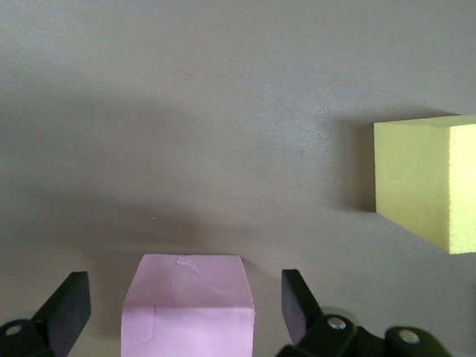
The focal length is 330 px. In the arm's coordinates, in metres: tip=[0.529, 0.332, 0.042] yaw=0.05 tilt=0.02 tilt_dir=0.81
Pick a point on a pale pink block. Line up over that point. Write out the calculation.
Pale pink block: at (188, 310)
Where the gripper would land: (188, 241)
Offset right in the picture ~ 0.002 m
Offset up in the picture ~ -0.009 m
Picture right, in the arm's axes = (cos(yaw), sin(yaw)) = (cos(0.05), sin(0.05)) = (0.999, 0.050)
Picture up, in the arm's axes = (-sin(yaw), cos(yaw)) = (-0.050, 0.999)
Move = offset right * picture right + offset up * picture up = 0.002 * (0.999, 0.050) + (-0.009) * (-0.050, 0.999) = (0.002, -0.009) m
Target = tip + move = (0.529, 0.332) + (0.002, -0.009) = (0.531, 0.323) m
Length of the move = sqrt(0.002**2 + (-0.009)**2) = 0.009 m
Lined up before the move (within 0.02 m)? 0.009 < 0.02, so yes
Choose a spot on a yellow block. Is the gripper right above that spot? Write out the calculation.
Yellow block: at (429, 179)
Where the gripper would land: (188, 241)
Offset right in the picture ~ 0.121 m
Offset up in the picture ~ 0.046 m
Picture right, in the arm's axes = (cos(yaw), sin(yaw)) = (cos(0.05), sin(0.05)) = (0.999, 0.050)
Picture up, in the arm's axes = (-sin(yaw), cos(yaw)) = (-0.050, 0.999)
Move = offset right * picture right + offset up * picture up = 0.121 * (0.999, 0.050) + 0.046 * (-0.050, 0.999) = (0.119, 0.052) m
Target = tip + move = (0.529, 0.332) + (0.119, 0.052) = (0.648, 0.384) m
Length of the move = sqrt(0.119**2 + 0.052**2) = 0.130 m
Lined up (within 0.02 m)? 0.130 >= 0.02, so no
